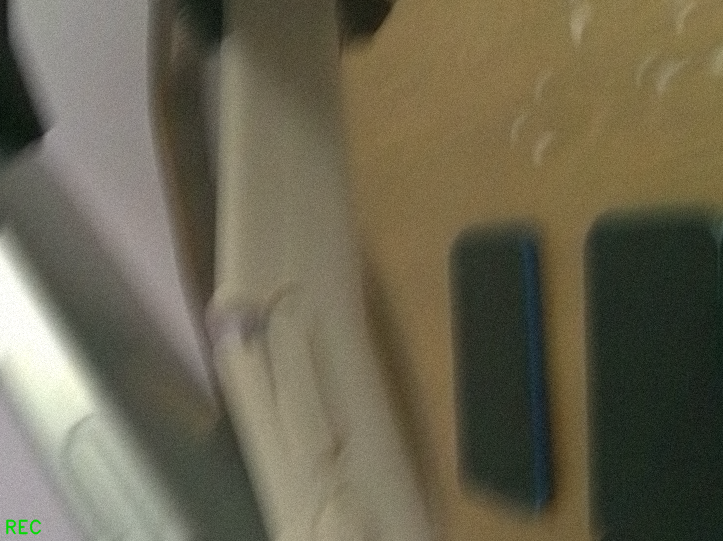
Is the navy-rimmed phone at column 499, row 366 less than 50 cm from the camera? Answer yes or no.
yes

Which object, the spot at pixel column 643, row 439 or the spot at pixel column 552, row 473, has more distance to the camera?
It's the spot at pixel column 552, row 473.

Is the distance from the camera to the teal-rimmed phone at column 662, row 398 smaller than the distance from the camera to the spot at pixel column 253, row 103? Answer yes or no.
no

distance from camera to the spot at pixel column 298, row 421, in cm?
About 6.4 cm.

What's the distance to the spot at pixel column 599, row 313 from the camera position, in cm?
35.3 cm or so.

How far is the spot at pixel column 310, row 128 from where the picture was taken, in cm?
About 7.2 cm.

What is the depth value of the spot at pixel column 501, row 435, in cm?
Roughly 42.2 cm.

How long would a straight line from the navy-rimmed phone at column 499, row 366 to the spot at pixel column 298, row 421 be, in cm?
Around 36.8 cm.

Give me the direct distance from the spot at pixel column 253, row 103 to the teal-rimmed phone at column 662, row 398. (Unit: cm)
approx 29.2 cm

